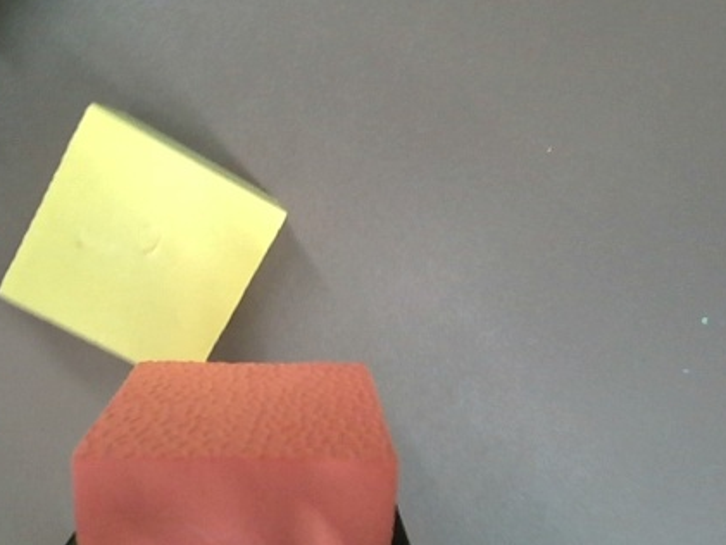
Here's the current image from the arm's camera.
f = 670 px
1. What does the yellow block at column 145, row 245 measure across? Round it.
~6 centimeters
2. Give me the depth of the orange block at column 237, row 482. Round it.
~12 centimeters
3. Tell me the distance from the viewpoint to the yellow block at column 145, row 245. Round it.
~19 centimeters
